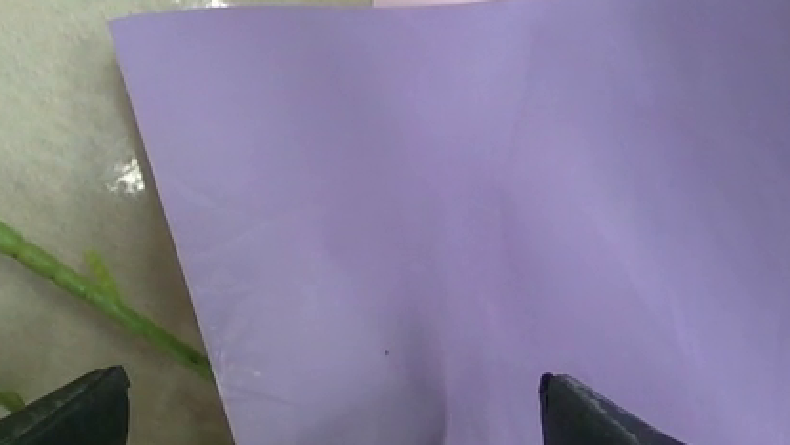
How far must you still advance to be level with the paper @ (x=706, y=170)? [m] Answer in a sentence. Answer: Along where the gripper points, the separation between its tips and the paper @ (x=706, y=170) is 0.105 metres.
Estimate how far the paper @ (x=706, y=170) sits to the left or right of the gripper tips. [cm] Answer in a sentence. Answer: Compared with the fingertips, the paper @ (x=706, y=170) sits off to the side by 11.9 centimetres right.
